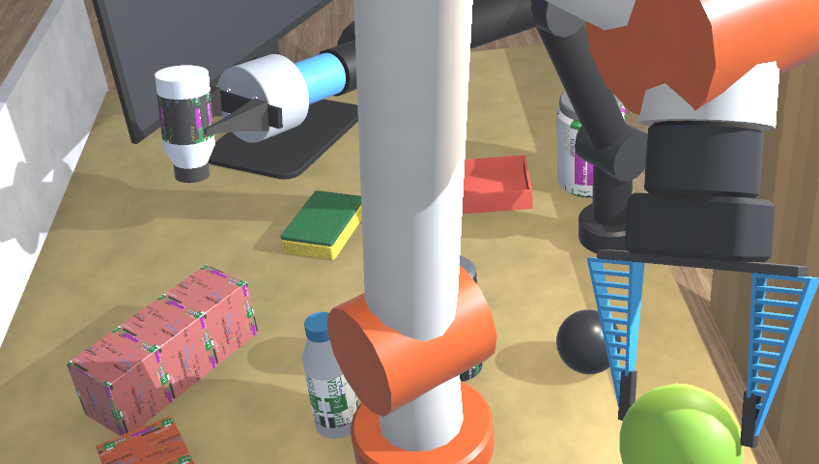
The ball at x=583, y=342 and the spot at x=742, y=370: which one is nearer to the camera?
1) the spot at x=742, y=370 2) the ball at x=583, y=342

2

For the log: distance between the sponge at x=323, y=225 and the bottle at x=185, y=120?
1) 32.3 in 2) 18.4 in 3) 56.7 in

2

how far away is the bottle at x=185, y=120 from the camera in this shot
1) 33.4 in 2) 52.5 in 3) 82.6 in 4) 21.2 in

1

Would you say the box at x=163, y=350 is behind the sponge at x=323, y=225, depth-wise, from the camera's view?
1) Yes 2) No

2

please estimate depth for the spot at x=686, y=194
1) 24.1 in 2) 105.4 in 3) 50.4 in 4) 220.5 in

1

Find the depth of the spot at x=460, y=426.
1) 20.4 in 2) 38.6 in 3) 10.8 in 4) 5.7 in

2

For this image, determine the depth of the spot at x=633, y=396.
1) 26.0 in 2) 46.7 in

1

Okay, the spot at x=775, y=51 versus the spot at x=218, y=339: which one's closer to the camera?
1) the spot at x=218, y=339 2) the spot at x=775, y=51

2

